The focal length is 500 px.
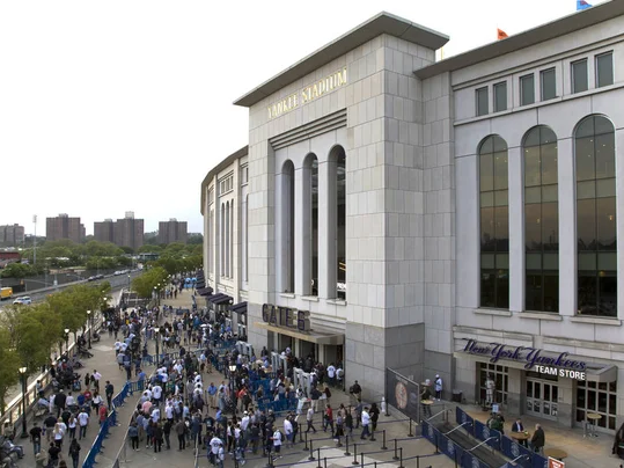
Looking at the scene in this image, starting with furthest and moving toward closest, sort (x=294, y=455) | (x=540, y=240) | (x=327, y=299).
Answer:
(x=327, y=299), (x=540, y=240), (x=294, y=455)

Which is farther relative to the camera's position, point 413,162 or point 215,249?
point 215,249

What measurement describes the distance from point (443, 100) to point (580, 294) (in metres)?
11.7

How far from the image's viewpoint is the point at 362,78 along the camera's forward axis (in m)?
27.2

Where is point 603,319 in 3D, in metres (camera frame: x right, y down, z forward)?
(12.03, 3.51, 20.84)

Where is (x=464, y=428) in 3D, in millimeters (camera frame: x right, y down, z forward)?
(5955, 7566, 19560)

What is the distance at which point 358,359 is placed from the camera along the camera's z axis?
26757mm

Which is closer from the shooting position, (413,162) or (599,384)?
(599,384)

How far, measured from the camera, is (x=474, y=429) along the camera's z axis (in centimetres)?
1895

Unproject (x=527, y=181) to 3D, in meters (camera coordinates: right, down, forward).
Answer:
(10.19, -2.50, 23.82)

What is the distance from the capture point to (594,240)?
2149cm

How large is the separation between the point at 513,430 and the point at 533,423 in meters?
4.54

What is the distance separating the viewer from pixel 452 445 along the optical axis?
18.1 meters

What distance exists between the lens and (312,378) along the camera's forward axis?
25586mm

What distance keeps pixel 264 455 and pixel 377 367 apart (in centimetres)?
823

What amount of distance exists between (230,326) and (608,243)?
105 feet

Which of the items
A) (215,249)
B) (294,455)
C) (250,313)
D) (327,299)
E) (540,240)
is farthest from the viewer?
(215,249)

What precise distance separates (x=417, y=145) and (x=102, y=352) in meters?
29.8

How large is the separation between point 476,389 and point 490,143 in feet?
40.5

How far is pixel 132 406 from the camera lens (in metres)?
25.9

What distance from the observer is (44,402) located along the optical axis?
2406cm

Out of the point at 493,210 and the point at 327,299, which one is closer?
the point at 493,210

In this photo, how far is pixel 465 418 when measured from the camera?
1962 centimetres
